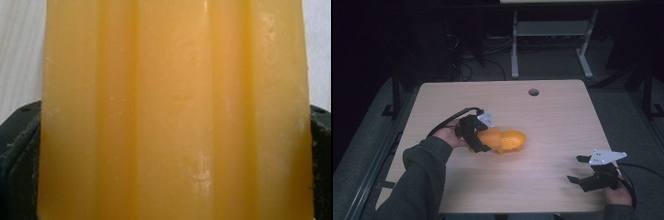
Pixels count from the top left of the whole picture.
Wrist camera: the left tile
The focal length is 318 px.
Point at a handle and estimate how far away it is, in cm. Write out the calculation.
Location: (174, 127)
Opposite edges: (41, 99), (308, 99)
Apparent span = 308 - 41 = 267 px
True span ≈ 6.7 cm
Depth = focal length · true span / apparent span = 318 · 6.7 / 267 = 8.0 cm
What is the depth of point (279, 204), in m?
0.076
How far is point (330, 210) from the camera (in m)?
0.075
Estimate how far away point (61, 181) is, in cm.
7.7
